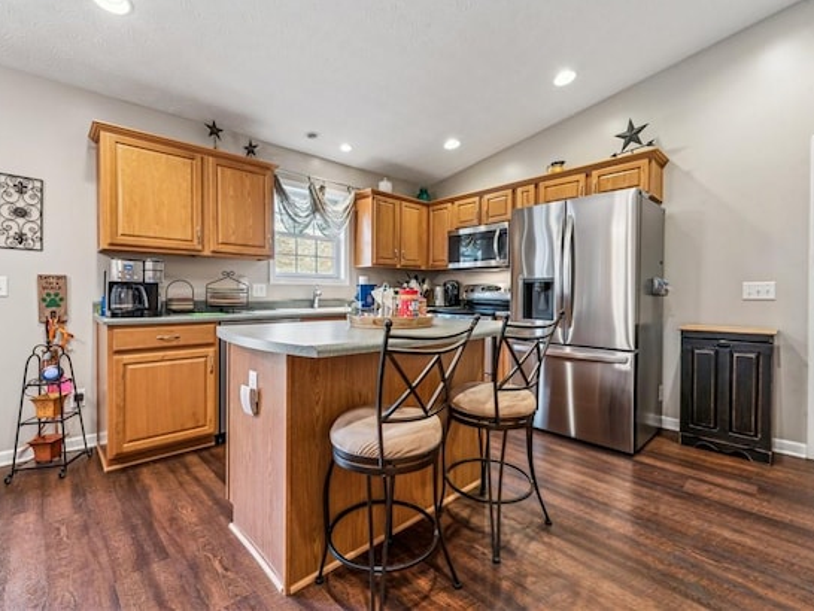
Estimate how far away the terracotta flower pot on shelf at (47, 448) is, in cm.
249.0
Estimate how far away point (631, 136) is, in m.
3.271
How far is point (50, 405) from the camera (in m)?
2.490
